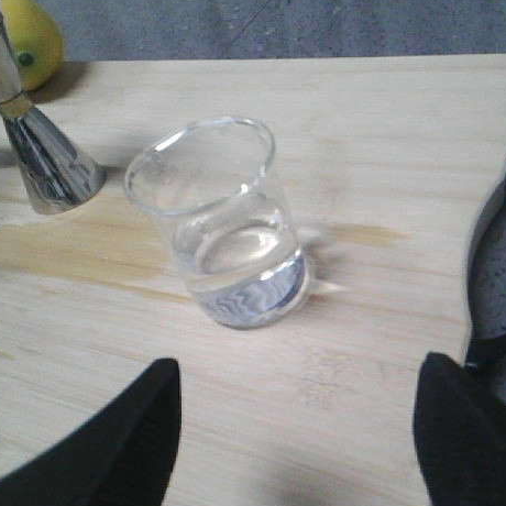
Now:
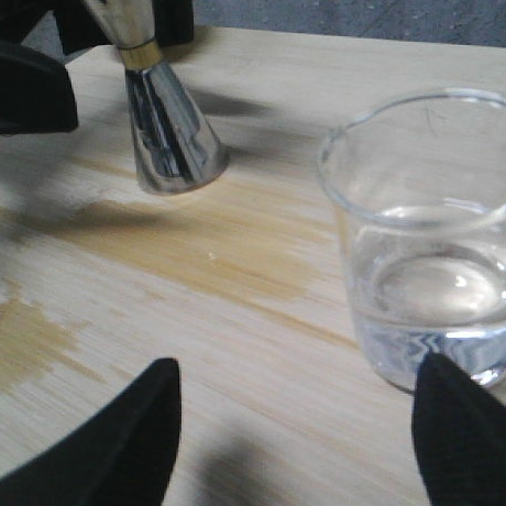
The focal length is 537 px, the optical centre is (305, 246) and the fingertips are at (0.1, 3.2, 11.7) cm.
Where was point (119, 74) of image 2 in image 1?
[1, 122]
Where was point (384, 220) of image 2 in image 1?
[183, 211]
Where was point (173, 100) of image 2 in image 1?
[47, 137]
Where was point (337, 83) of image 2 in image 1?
[194, 102]
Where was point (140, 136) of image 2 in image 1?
[26, 170]
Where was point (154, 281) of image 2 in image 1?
[48, 281]
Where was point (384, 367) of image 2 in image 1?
[211, 312]
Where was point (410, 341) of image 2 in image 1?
[225, 290]
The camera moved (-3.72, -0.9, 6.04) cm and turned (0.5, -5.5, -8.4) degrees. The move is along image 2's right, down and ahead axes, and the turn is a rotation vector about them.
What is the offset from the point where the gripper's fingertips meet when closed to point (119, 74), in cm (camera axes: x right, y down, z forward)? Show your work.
In image 1: (1, 122)
Lens distortion: too large to triangulate
Depth by eye ≈ 31.5 cm
Right of the camera = (x - centre x) * depth / focal length = (119 - 305) * 31.5 / 537 = -10.9 cm
Down from the camera = (y - centre y) * depth / focal length = (74 - 246) * 31.5 / 537 = -10.1 cm
Offset = (right, down, depth) - fingertips = (-10.9, -10.1, 31.5) - (0.1, 3.2, 11.7) = (-11.0, -13.3, 19.8) cm
Would the fingertips close on that exact spot? no
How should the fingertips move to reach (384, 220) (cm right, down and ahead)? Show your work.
In image 1: (183, 211)
Lens distortion: small
With the camera's turn undone = (183, 211) rotated by (-0.5, 5.5, 8.4) degrees = (242, 203)
Shift in x = 242 - 384 = -142 px
Pixels from centre = 242 - 305 = -63 px
Depth = (focal length * move right - pixels from centre * move ahead) / shift = (537 * (-3.72) - (-63) * 6.04) / (-142) = (-1997.64 - (-380.52)) / (-142) = -1617.12 / (-142) = 11.4 cm
Right of the camera = (x - centre x) * depth / focal length = (384 - 305) * 11.4 / 537 = 1.7 cm
Down from the camera = (y - centre y) * depth / focal length = (220 - 246) * 11.4 / 537 = -0.6 cm
Offset = (right, down, depth) - fingertips = (1.7, -0.6, 11.4) - (0.1, 3.2, 11.7) = (1.6, -3.8, -0.3) cm
Would the fingertips close on that exact spot? no
